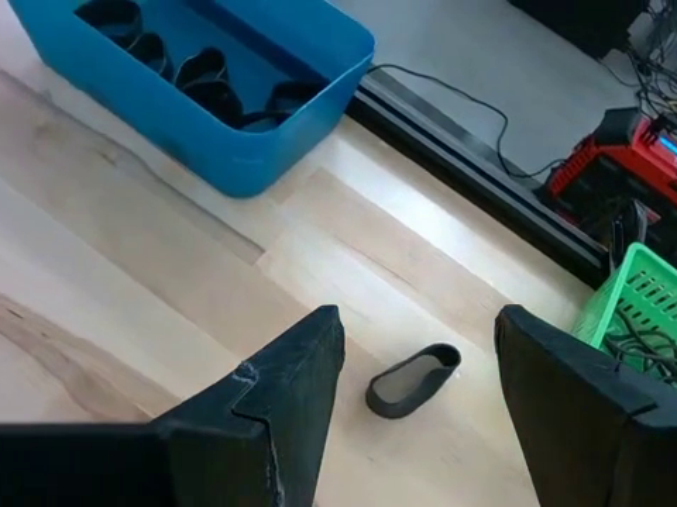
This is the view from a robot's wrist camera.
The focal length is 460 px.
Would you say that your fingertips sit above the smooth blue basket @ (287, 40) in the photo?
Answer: No.
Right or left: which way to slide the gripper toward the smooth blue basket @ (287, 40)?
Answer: Looks like left.
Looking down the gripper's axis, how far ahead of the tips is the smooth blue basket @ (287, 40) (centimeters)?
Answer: I'd say 25.5 cm.
